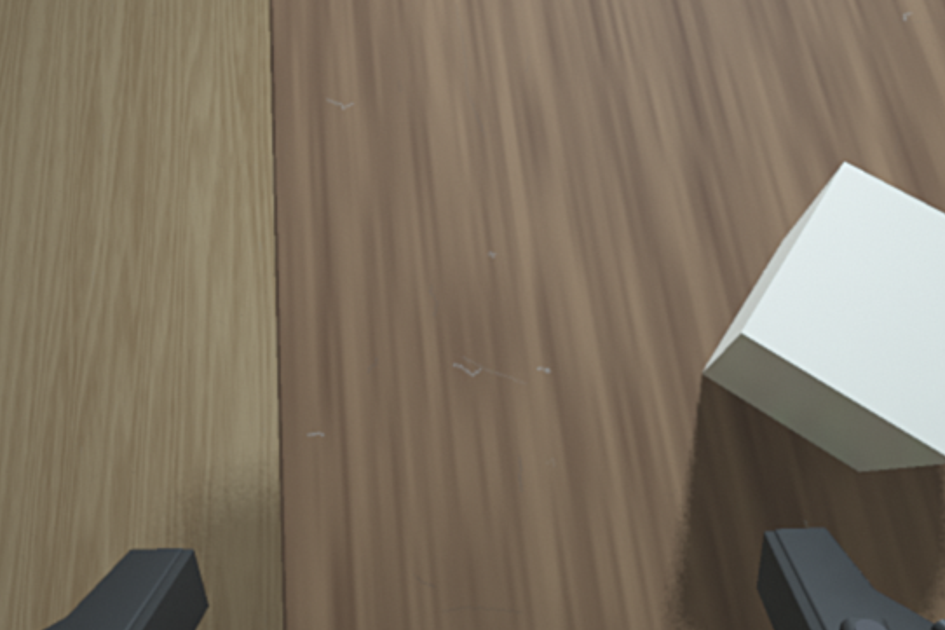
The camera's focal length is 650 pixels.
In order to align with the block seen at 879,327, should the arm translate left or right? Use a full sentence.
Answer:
To center on the block seen at 879,327, the arm must translate right.
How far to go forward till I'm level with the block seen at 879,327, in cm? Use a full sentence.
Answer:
Projected onto the approach axis, the distance from the fingertips to the block seen at 879,327 comes to 2.7 centimeters.
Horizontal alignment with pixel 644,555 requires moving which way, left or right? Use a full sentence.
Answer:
Relative to the end effector, pixel 644,555 falls on the right.
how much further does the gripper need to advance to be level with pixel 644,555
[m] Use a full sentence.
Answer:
The approach-axis offset between the TCP and pixel 644,555 is 0.037 meters.
